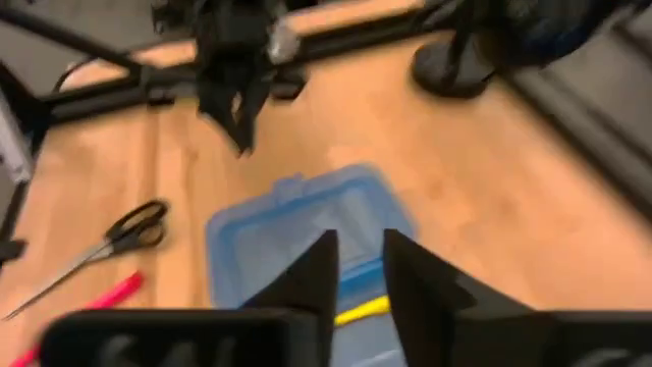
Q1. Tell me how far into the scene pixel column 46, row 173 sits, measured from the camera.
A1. roughly 460 mm

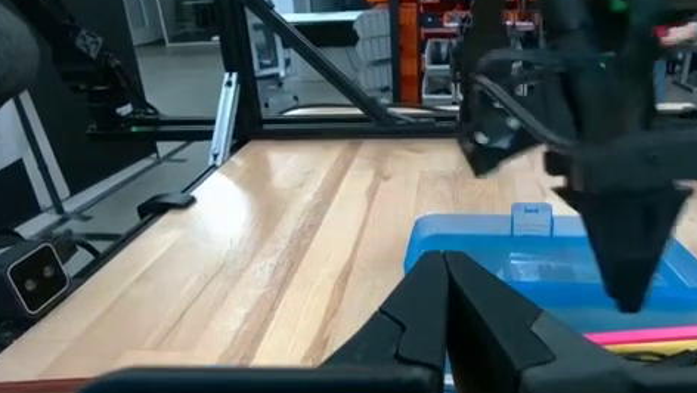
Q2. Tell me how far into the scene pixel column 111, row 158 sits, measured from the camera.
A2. roughly 2856 mm

